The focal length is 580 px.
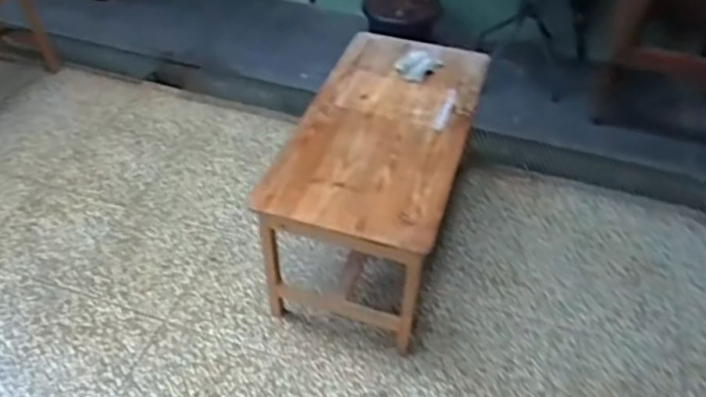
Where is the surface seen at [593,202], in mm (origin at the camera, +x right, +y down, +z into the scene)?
(923, 13, 2222)

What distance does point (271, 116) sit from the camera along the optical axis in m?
2.522

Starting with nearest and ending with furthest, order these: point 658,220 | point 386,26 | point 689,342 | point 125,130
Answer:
1. point 689,342
2. point 658,220
3. point 125,130
4. point 386,26

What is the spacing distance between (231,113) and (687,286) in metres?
1.877

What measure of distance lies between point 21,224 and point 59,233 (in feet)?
0.528

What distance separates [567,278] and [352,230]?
0.902m

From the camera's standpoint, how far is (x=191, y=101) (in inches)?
102.59

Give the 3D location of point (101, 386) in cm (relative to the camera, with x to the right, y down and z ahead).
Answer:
(-72.2, 54.0, 166.8)

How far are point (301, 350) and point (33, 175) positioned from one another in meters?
1.335

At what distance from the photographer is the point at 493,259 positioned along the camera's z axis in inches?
80.12

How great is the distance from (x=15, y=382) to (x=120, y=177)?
2.820ft

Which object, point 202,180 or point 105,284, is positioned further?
point 202,180

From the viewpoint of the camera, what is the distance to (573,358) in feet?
5.781

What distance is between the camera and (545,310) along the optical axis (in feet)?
6.187

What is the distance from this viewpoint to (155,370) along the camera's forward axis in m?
1.702

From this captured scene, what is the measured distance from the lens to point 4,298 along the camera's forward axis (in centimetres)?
186.5

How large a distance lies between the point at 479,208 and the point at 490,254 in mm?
210

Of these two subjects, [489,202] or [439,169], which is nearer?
[439,169]

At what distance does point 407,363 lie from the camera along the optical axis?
173.4 cm

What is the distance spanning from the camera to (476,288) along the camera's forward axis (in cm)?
193.8

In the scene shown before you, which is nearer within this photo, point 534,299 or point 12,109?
point 534,299

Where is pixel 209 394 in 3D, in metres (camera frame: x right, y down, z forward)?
(-0.410, 0.559, 1.658)

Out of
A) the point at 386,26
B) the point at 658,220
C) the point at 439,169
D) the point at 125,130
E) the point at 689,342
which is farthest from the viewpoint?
the point at 386,26
